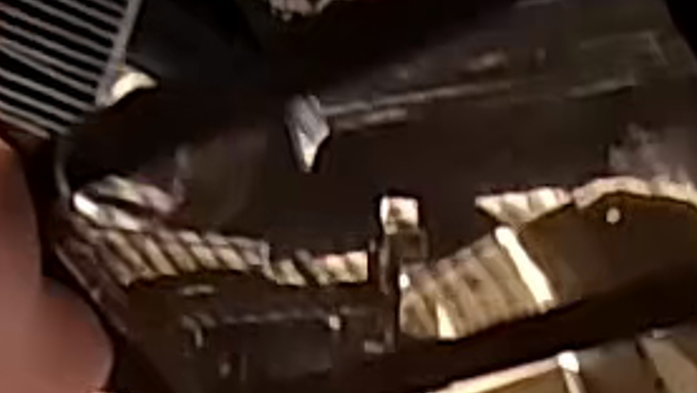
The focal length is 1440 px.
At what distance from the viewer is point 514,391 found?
66.90 inches

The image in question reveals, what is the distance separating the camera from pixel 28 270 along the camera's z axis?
1.213 ft

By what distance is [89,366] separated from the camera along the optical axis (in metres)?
0.391

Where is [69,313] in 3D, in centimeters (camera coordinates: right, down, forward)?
(-7.4, 3.1, 38.9)

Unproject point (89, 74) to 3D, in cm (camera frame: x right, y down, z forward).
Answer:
(-7.7, -3.6, 43.4)

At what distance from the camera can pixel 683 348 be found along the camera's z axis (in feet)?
5.487

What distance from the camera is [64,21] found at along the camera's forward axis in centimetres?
43.4

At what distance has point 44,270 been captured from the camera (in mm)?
382

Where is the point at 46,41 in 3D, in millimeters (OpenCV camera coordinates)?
(-88, -45, 428)

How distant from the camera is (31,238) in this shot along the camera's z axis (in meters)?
0.373

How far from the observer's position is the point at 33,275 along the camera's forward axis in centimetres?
37.1

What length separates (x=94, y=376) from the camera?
39.2 centimetres
